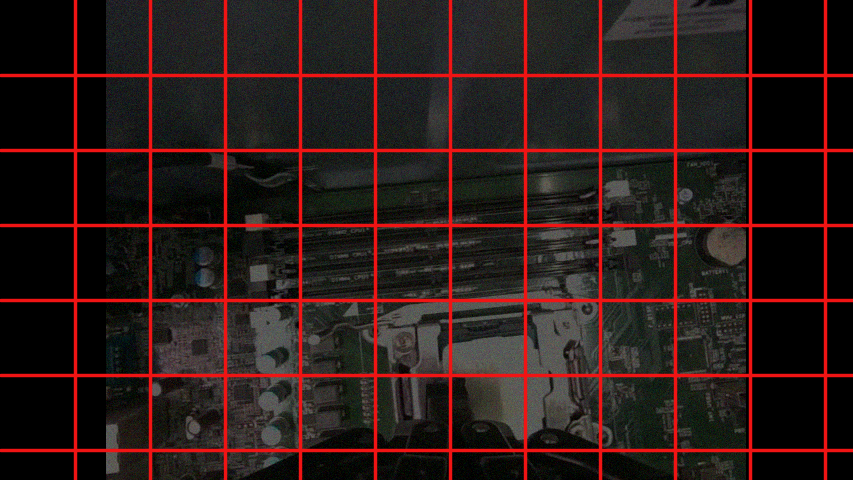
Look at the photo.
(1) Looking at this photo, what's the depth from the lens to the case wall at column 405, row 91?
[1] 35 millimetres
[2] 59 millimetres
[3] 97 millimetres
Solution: 3
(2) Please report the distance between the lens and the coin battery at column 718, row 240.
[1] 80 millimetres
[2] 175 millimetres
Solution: 2
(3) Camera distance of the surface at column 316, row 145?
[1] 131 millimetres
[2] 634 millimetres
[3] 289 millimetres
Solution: 1
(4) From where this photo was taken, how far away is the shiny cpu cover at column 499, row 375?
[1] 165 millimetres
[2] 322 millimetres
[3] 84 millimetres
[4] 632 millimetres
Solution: 1
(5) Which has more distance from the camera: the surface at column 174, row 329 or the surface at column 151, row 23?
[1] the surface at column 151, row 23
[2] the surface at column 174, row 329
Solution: 2
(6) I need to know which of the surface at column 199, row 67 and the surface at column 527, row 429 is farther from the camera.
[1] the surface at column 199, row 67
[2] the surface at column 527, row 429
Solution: 2
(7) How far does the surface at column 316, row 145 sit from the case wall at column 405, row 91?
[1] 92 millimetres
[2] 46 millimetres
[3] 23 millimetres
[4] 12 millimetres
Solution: 2
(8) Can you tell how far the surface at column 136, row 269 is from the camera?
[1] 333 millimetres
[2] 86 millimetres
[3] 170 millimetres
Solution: 3
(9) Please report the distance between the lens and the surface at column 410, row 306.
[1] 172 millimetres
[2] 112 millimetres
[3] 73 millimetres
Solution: 1
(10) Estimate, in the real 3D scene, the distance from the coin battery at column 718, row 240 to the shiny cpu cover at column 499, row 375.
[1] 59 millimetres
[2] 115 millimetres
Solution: 2
